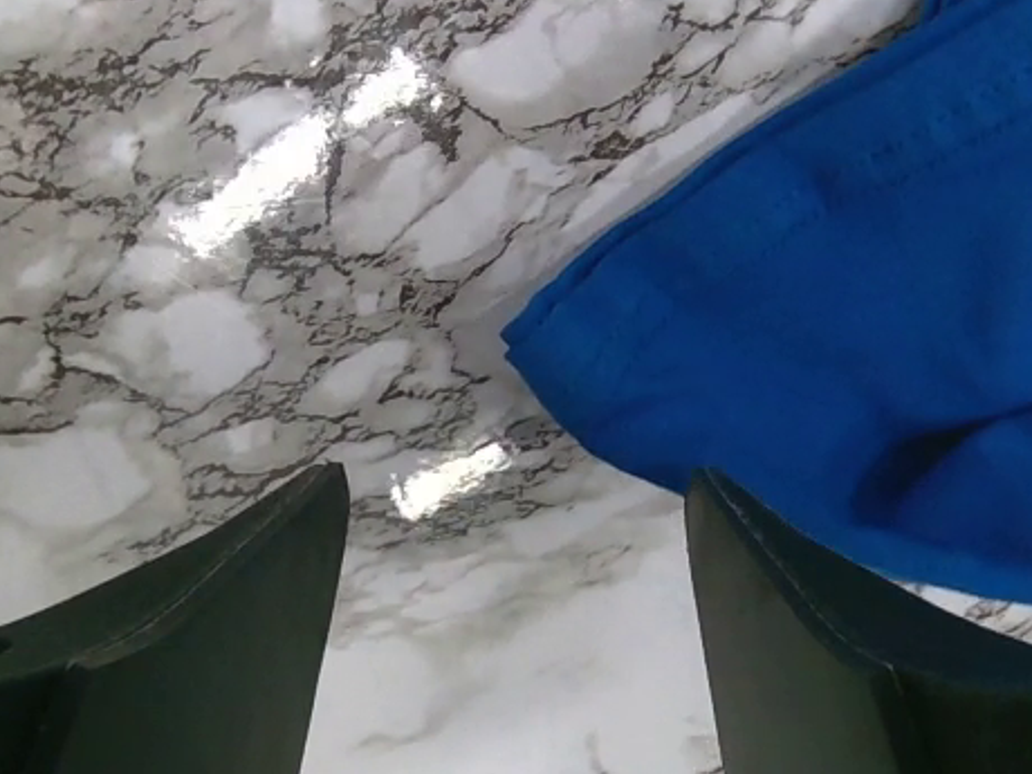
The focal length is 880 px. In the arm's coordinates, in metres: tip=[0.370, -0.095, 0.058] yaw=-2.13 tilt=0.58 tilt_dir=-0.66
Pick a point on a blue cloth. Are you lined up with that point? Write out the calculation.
Blue cloth: pixel (947, 308)
Going straight down, the gripper lands at: (511, 409)
Gap right in the image ≈ 0.085 m
Gap up in the image ≈ 0.024 m
Image right, in the arm's axes = (cos(yaw), sin(yaw)) = (cos(-2.13), sin(-2.13)) = (-0.531, -0.848)
Image up, in the arm's axes = (-sin(yaw), cos(yaw)) = (0.848, -0.531)
Move = gap right × image right + gap up × image up = 0.085 × (-0.531, -0.848) + 0.024 × (0.848, -0.531) = (-0.025, -0.085) m
New position = tip + move = (0.370, -0.095) + (-0.025, -0.085) = (0.345, -0.180) m
Distance to move = √((-0.025)² + (-0.085)²) = 0.089 m
Lined up (within 0.02 m)? 0.089 ≥ 0.02, so no
